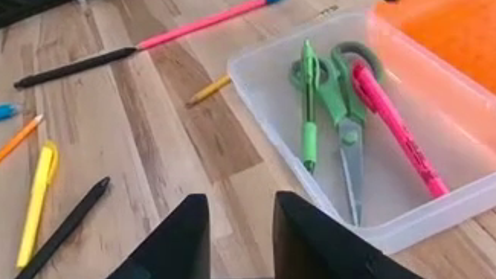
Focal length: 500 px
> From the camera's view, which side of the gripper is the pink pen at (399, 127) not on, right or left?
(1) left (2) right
1
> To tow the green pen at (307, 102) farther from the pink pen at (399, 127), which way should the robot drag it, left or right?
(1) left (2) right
1
